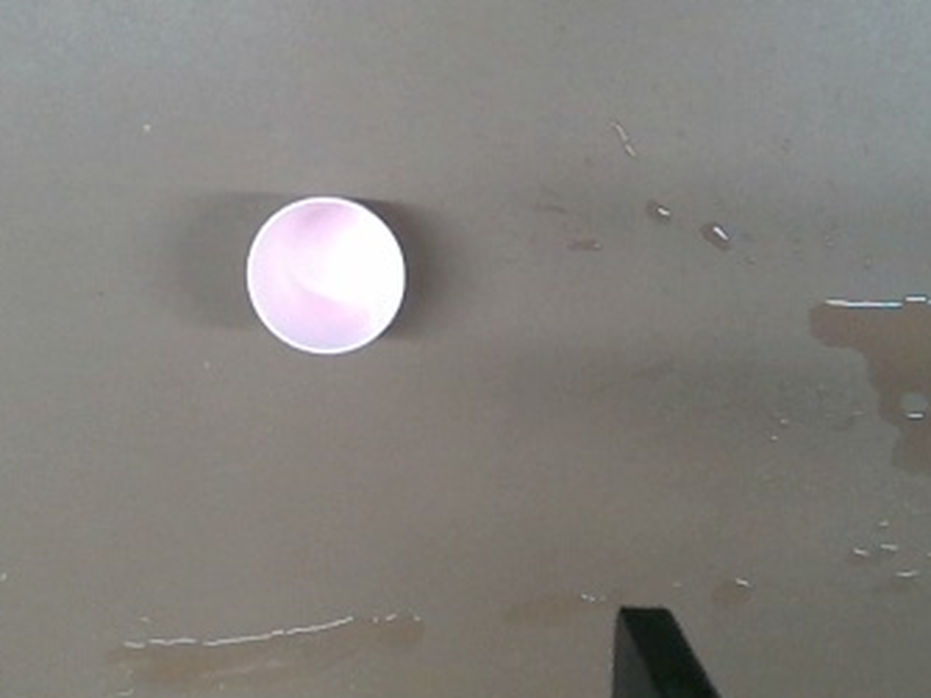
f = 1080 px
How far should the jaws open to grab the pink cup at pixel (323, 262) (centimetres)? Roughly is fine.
About 8 centimeters.
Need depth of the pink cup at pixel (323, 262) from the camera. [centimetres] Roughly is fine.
About 58 centimeters.
